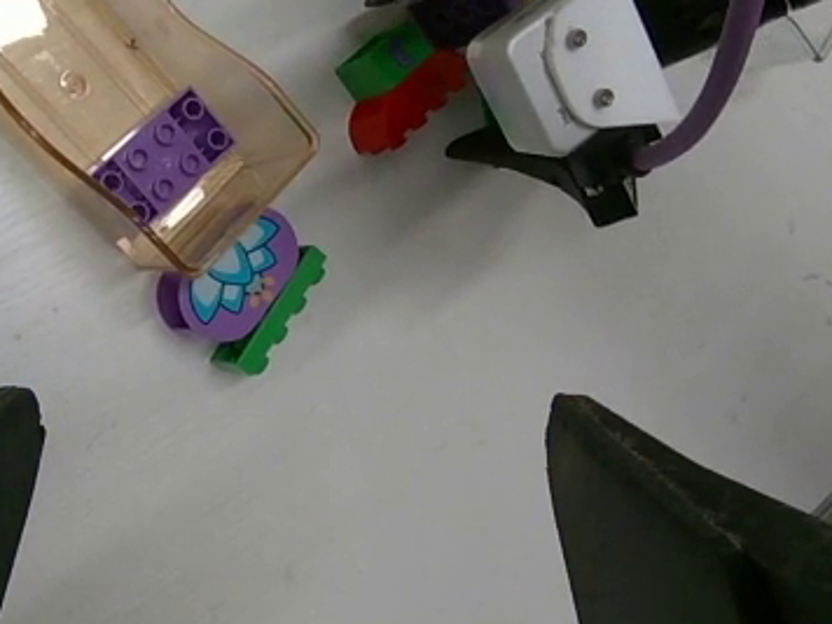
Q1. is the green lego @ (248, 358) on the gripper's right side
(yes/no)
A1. No

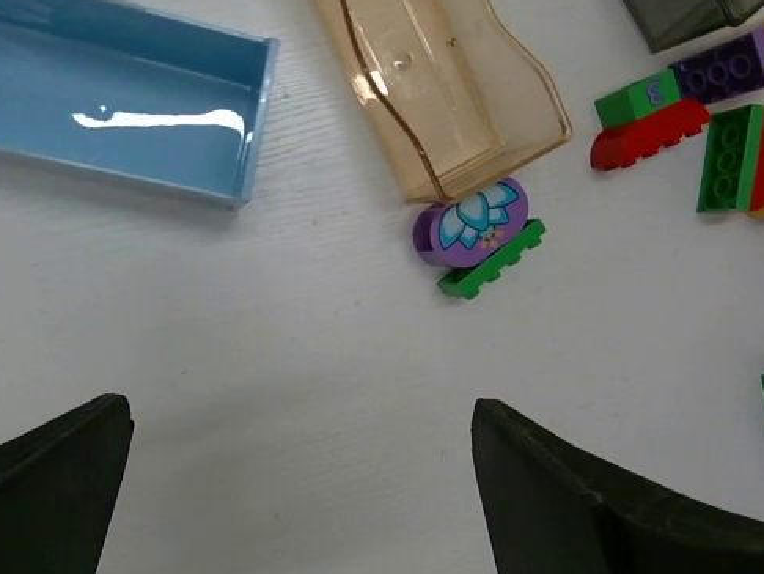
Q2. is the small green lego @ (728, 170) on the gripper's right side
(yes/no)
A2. Yes

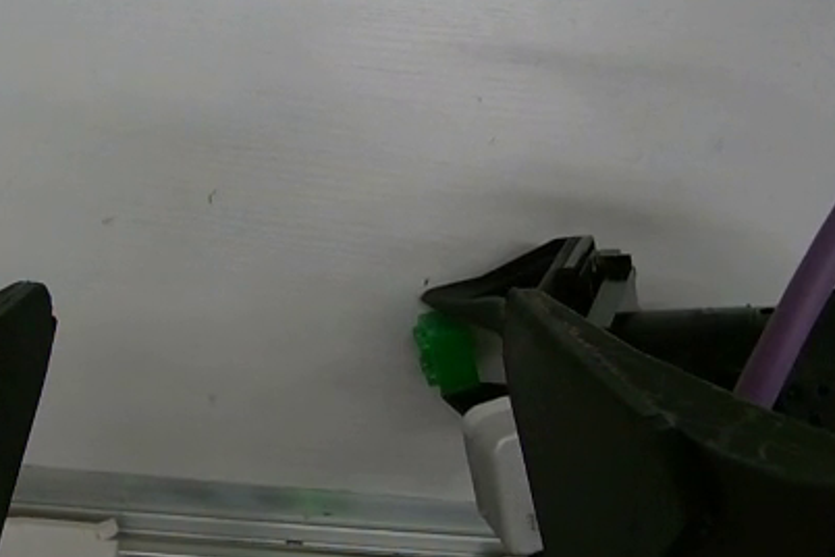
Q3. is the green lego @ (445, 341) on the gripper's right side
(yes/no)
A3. Yes

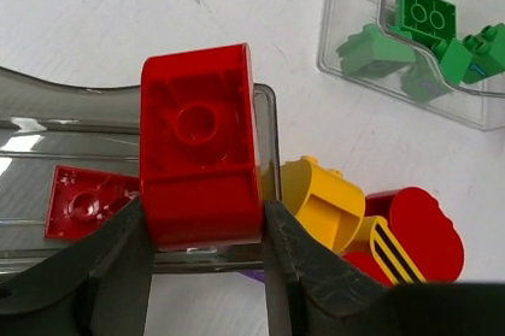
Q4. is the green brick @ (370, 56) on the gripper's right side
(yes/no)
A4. Yes

